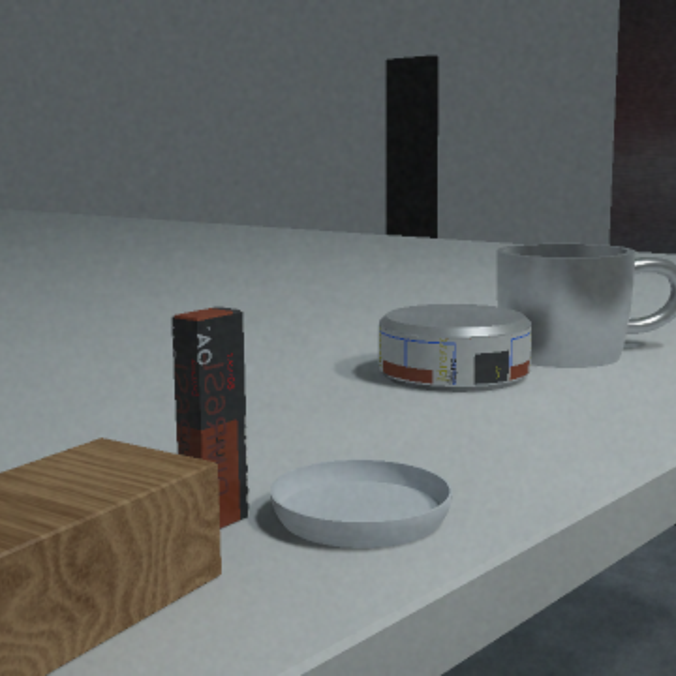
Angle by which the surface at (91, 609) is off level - 90 deg
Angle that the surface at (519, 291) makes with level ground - 88 deg
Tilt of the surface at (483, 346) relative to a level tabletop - 89 deg
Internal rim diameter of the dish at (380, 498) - 0.06 metres
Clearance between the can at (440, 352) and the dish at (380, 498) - 0.15 metres
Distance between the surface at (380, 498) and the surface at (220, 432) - 0.07 metres
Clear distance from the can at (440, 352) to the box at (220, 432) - 0.19 metres
